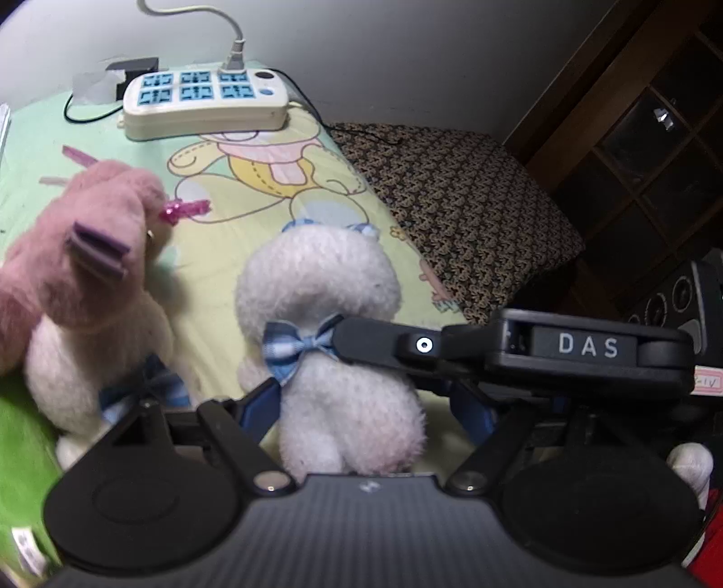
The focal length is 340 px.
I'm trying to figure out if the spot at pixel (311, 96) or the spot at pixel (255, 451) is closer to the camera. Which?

In the depth comparison of the spot at pixel (311, 96) and the spot at pixel (255, 451), the closer one is the spot at pixel (255, 451).

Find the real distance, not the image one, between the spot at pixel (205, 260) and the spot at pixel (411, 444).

The direct distance between the spot at pixel (205, 260) and the spot at pixel (411, 444) works out to 0.171 metres.

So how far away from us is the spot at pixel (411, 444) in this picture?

In camera coordinates, the spot at pixel (411, 444) has a depth of 0.120 metres.

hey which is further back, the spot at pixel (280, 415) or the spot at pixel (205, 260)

Checking the spot at pixel (280, 415) against the spot at pixel (205, 260), the farther from the camera turns out to be the spot at pixel (205, 260).

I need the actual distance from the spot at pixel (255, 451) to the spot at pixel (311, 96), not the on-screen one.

The spot at pixel (255, 451) and the spot at pixel (311, 96) sit about 0.594 metres from each other.

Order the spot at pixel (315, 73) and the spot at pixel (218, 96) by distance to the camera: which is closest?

Of the spot at pixel (218, 96) and the spot at pixel (315, 73), the one nearer the lens is the spot at pixel (218, 96).

